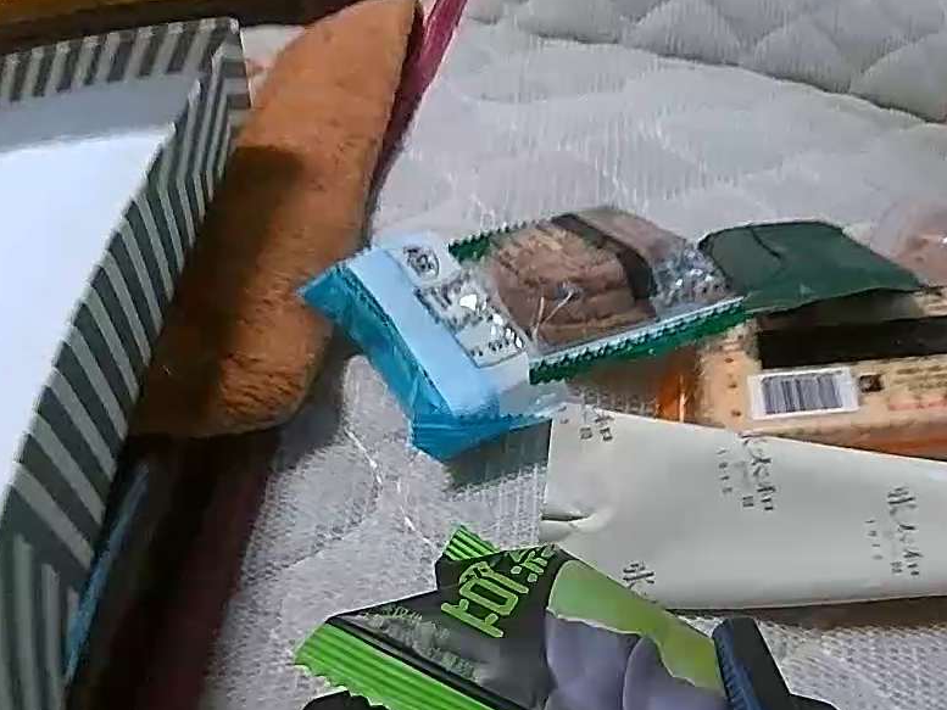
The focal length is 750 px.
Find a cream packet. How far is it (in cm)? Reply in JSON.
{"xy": [811, 530], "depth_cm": 16.0}
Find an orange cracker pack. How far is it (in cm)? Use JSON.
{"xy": [896, 384], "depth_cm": 17.2}
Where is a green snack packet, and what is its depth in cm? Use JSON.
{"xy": [494, 652], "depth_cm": 8.7}
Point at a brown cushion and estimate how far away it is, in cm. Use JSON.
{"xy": [287, 250], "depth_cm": 20.5}
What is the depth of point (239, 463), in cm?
18.3
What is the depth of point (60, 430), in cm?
11.8
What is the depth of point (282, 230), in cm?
21.0
